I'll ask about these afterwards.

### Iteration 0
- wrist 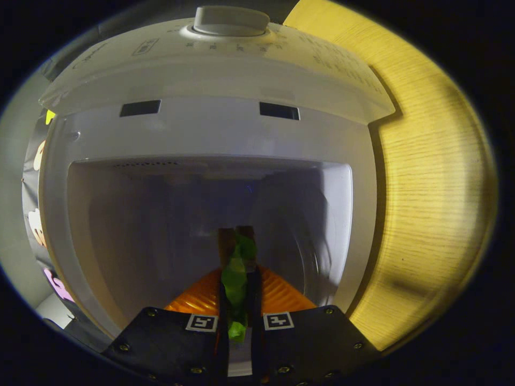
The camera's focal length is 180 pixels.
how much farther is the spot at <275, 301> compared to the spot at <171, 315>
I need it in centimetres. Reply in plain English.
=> The additional distance from the camera to the spot at <275, 301>, beyond the spot at <171, 315>, is 2.5 cm.

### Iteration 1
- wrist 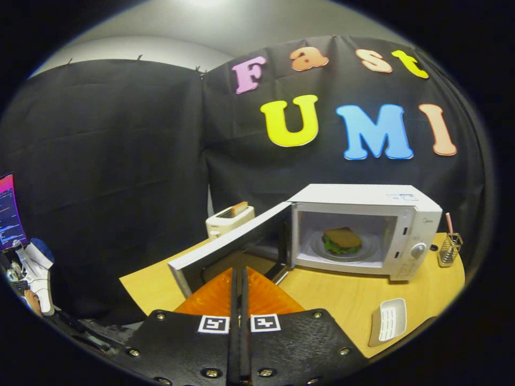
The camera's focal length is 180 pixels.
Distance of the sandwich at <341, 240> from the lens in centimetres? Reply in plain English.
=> Looking through the camera, the sandwich at <341, 240> is about 46.3 cm away.
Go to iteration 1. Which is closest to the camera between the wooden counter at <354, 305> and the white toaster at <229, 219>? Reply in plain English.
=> In the comparison between the wooden counter at <354, 305> and the white toaster at <229, 219>, the closer to the camera is the wooden counter.
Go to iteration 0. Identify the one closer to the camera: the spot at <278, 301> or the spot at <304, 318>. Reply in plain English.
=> Of the spot at <278, 301> and the spot at <304, 318>, the camera is closer to the spot at <304, 318>.
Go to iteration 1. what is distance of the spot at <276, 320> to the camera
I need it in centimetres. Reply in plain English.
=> From where the picture was taken, the spot at <276, 320> is about 6.2 cm away.
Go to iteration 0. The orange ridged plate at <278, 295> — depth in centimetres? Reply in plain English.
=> From the lens, the orange ridged plate at <278, 295> is about 8.7 cm away.
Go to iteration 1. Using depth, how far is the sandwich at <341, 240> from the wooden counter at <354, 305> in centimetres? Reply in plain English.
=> Measured in 3D, the distance from the sandwich at <341, 240> to the wooden counter at <354, 305> is 22.9 cm.
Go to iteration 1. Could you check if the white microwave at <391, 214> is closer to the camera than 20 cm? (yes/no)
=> no
